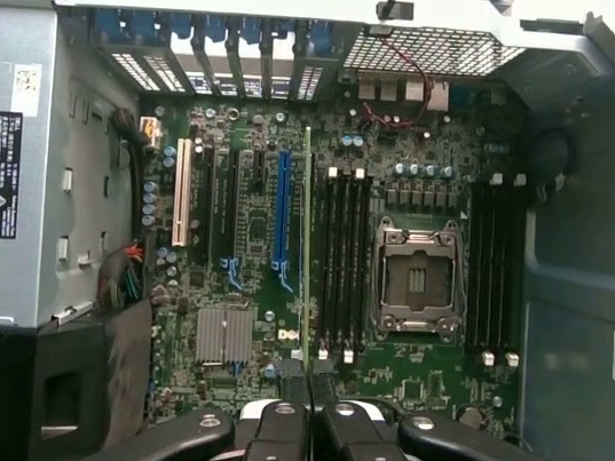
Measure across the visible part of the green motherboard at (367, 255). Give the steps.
Physical size ≈ 30.4 cm
Edge pixels: (155, 248), (519, 260)
Apparent size = sqrt((519 - 155)^2 + (260 - 248)^2) = 364 px
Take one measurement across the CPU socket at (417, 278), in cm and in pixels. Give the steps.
Physical size ≈ 8.4 cm
Edge pixels: (415, 330), (420, 230)
Apparent size = sqrt((420 - 415)^2 + (330 - 230)^2) = 100 px
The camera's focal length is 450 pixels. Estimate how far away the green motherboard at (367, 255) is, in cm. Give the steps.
Depth = focal length * physical size / apparent size = 450 * 30.4 / 364 = 37.6 cm
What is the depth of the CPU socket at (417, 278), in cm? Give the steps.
Depth = focal length * physical size / apparent size = 450 * 8.4 / 100 = 37.8 cm
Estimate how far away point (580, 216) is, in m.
0.32
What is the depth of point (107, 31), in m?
0.26
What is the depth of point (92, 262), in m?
0.29
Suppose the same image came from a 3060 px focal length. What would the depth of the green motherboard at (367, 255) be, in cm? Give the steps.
Depth = focal length * physical size / apparent size = 3060 * 30.4 / 364 = 255.6 cm
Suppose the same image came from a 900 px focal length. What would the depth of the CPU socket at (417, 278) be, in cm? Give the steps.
Depth = focal length * physical size / apparent size = 900 * 8.4 / 100 = 75.6 cm
